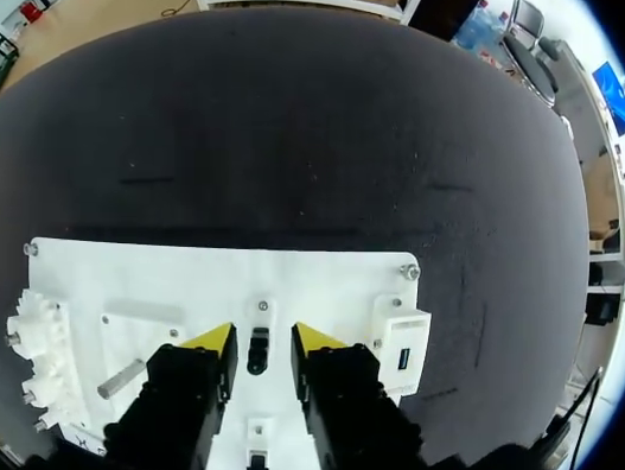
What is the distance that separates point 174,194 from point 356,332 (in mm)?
137

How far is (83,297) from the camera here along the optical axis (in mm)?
111

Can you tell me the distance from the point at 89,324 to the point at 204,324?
89 millimetres

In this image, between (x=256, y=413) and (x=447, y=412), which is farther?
(x=447, y=412)

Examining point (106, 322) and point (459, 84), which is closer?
point (106, 322)

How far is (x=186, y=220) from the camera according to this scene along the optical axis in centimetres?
13.5

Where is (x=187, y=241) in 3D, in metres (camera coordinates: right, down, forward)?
(-0.073, 0.004, 0.135)

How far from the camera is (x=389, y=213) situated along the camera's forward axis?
6.10 inches

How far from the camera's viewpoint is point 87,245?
11.5 centimetres

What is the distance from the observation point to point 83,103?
12.5 cm

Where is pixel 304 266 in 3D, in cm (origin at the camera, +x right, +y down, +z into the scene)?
(-0.4, 1.7, 13.6)

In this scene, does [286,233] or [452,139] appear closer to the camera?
[286,233]

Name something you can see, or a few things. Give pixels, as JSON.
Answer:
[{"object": "small plug", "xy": [255, 351]}]

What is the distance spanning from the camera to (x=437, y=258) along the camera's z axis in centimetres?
15.9

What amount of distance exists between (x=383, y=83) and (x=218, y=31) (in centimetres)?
14.3

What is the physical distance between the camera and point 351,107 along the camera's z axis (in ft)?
0.52

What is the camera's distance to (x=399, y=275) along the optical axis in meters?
0.14

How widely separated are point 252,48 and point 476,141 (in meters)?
0.20
